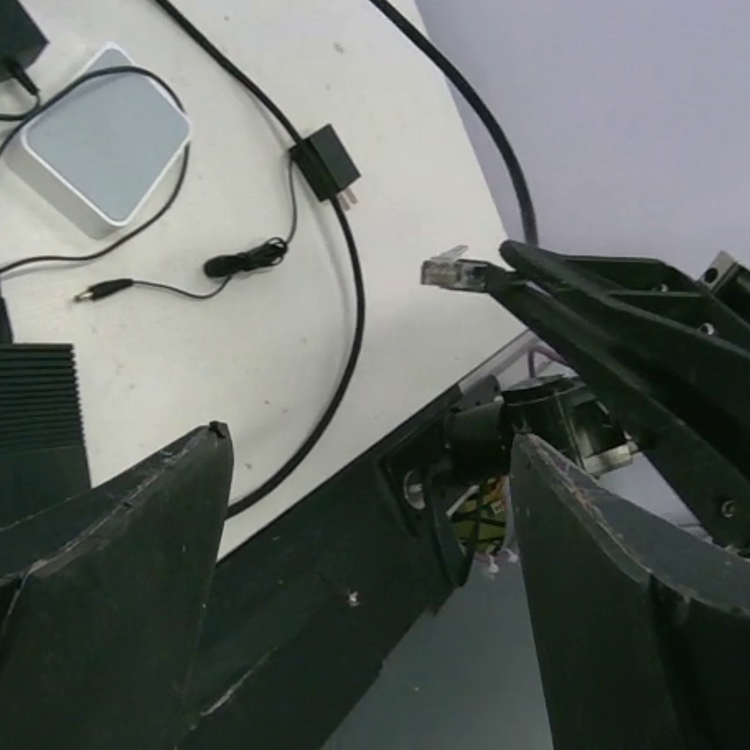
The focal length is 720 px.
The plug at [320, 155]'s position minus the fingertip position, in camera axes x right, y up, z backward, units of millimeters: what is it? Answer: (-48, 172, -383)
